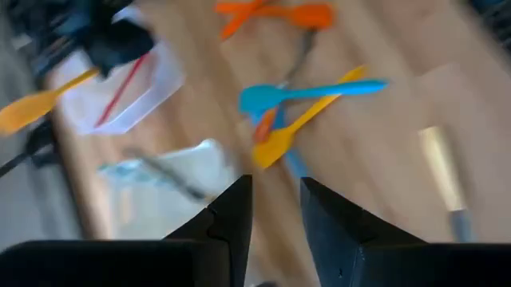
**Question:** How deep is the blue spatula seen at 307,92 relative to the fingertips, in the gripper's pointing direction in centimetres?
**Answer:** 28.5

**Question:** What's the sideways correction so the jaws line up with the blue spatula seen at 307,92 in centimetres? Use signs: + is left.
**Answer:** -6.3

